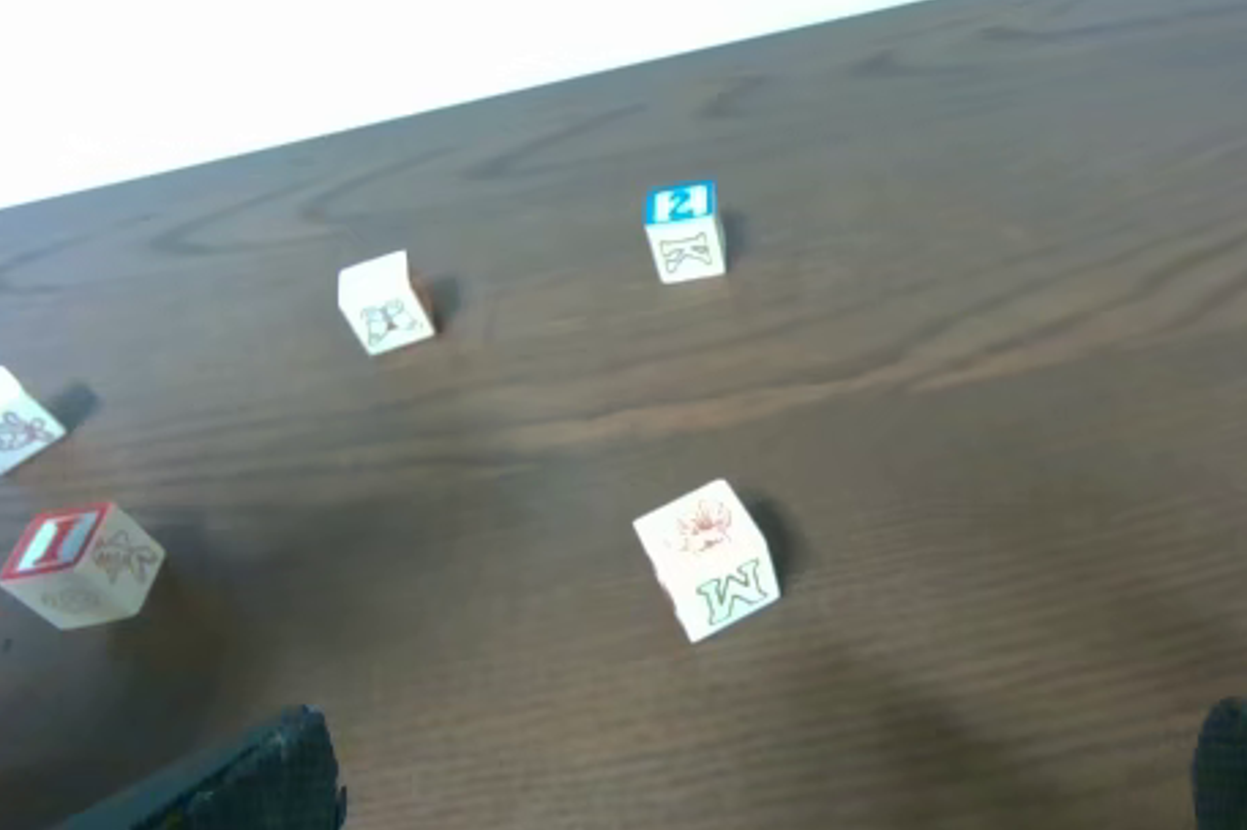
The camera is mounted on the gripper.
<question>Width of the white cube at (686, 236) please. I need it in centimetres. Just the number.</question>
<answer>3.1</answer>
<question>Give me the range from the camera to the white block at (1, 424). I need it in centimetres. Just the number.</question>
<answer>37.2</answer>
